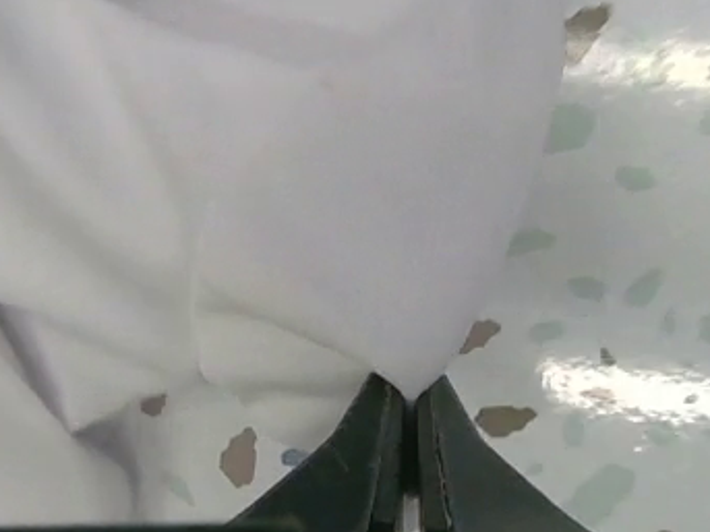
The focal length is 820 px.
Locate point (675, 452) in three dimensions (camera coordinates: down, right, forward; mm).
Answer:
(59, 102, 251)

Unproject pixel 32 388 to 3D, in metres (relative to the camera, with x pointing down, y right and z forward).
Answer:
(0.038, -0.100, 0.259)

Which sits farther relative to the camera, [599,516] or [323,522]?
[599,516]

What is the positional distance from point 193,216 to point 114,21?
0.059 metres

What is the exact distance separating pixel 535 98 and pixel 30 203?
0.146 metres

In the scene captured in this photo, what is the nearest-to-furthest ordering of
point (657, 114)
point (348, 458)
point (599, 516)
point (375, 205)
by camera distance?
point (348, 458)
point (375, 205)
point (657, 114)
point (599, 516)

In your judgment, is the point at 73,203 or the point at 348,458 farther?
the point at 73,203

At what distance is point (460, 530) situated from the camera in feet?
0.249

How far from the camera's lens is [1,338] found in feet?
0.840

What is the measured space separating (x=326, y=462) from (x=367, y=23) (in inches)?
6.34

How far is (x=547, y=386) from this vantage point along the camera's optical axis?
25.2 cm

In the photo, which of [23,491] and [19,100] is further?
[23,491]

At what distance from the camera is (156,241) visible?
23.8cm

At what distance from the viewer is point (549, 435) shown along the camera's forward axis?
255 millimetres

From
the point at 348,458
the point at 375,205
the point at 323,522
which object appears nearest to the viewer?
the point at 323,522

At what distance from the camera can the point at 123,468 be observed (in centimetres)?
27.1

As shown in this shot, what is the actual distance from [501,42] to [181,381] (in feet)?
0.467

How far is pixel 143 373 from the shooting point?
0.255 meters

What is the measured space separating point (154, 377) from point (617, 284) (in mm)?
146

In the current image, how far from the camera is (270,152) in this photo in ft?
0.756

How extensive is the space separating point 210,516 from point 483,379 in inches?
4.03

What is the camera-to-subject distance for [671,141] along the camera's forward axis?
0.776 feet

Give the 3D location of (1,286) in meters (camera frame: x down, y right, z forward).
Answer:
(0.006, -0.103, 0.245)
